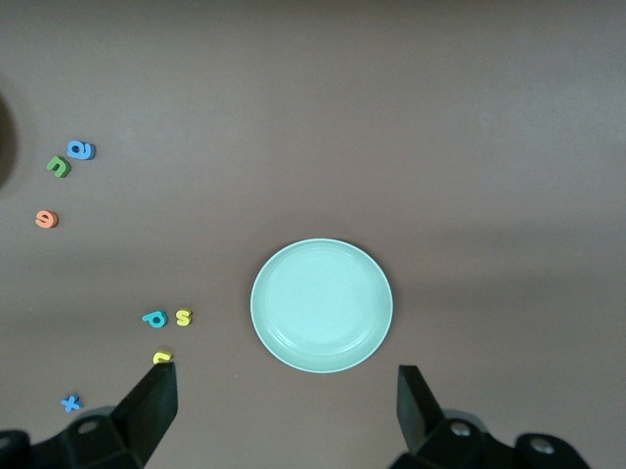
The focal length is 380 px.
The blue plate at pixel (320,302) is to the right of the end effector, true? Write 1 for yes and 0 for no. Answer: 1
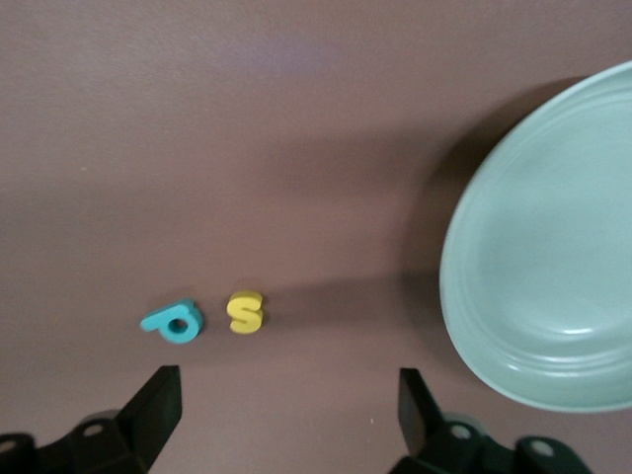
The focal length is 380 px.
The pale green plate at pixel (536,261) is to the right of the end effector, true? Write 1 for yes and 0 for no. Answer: 1
